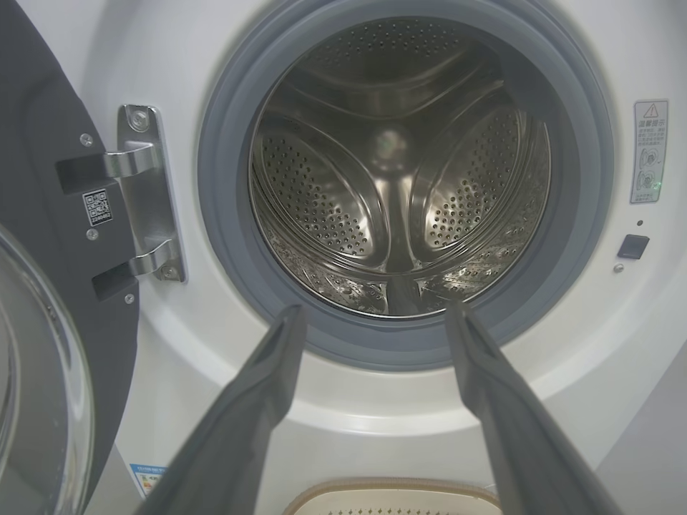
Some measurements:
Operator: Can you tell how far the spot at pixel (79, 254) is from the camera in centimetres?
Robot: approximately 22.8 cm
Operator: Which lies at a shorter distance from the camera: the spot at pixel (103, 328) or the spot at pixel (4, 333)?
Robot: the spot at pixel (4, 333)
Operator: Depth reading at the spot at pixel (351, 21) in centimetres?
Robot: approximately 23.2 cm
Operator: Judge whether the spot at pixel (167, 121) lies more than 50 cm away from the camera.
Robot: no
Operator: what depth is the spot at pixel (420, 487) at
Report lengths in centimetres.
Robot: approximately 40.6 cm
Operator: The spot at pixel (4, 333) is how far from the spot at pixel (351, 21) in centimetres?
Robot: approximately 25.7 cm
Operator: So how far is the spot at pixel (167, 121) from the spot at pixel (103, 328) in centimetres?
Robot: approximately 15.0 cm
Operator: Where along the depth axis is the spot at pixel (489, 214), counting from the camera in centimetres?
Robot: approximately 58.3 cm
